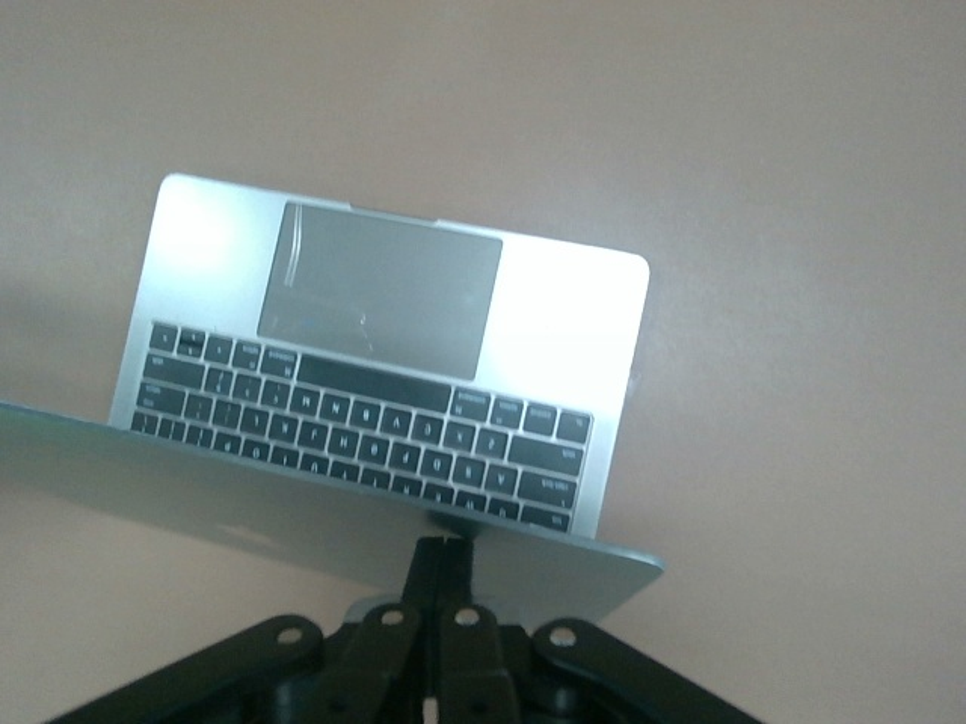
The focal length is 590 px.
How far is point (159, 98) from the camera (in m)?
0.375
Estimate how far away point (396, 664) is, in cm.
10.2
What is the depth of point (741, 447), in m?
0.321
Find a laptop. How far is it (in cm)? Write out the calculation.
Position in the image: (441, 362)
Endpoints: (136, 298), (623, 399)
Size in pixels = √((623 - 136)² + (399 - 298)²) = 497 px
True size ≈ 30.4 cm
Distance from the camera = focal length · true size / size in pixels = 590 · 30.4 / 497 = 36.1 cm
